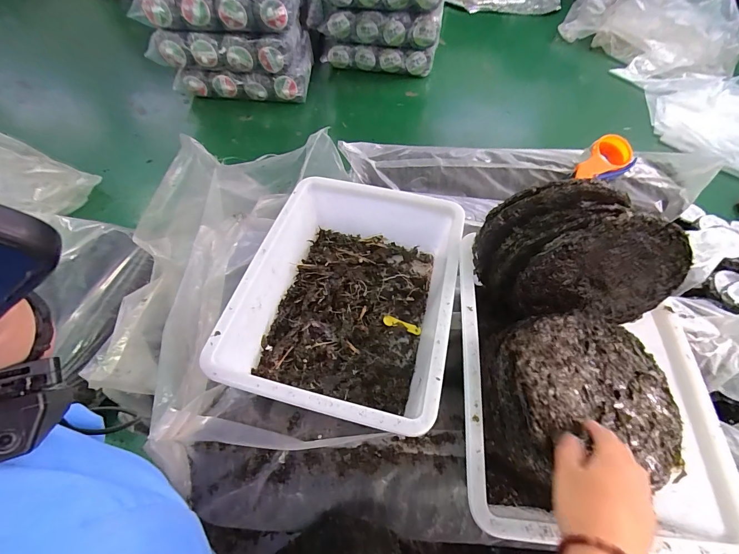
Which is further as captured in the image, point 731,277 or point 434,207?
point 731,277

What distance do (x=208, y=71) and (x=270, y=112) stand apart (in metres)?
0.347

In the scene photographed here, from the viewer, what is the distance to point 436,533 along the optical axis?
0.457 metres

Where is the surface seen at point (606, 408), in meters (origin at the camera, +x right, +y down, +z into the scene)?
(0.260, 0.144, 0.384)

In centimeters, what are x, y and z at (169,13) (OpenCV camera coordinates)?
(-85.4, -112.7, 149.8)

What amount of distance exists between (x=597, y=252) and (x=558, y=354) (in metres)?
0.129

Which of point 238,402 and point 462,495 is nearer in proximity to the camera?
point 462,495

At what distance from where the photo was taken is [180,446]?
45.4 centimetres

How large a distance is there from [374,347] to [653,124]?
2630 mm

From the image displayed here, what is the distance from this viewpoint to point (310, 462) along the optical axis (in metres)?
0.451

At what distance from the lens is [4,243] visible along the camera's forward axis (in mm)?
89

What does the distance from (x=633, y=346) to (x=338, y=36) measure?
7.332 feet

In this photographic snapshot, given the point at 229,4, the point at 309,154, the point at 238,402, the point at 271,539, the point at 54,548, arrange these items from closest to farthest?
the point at 54,548
the point at 238,402
the point at 271,539
the point at 309,154
the point at 229,4

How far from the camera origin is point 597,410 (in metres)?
0.381

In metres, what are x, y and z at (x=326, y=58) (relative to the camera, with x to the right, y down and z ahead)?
(-0.246, -1.253, 2.002)

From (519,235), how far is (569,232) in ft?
0.193

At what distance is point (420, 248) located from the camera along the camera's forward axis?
62.5 cm

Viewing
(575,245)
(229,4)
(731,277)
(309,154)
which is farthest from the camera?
(229,4)

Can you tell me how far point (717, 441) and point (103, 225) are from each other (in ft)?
5.775

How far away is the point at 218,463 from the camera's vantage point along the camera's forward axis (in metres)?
0.453

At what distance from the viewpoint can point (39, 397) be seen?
0.182 m

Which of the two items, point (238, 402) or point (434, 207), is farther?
point (434, 207)

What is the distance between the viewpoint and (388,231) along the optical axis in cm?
62.3
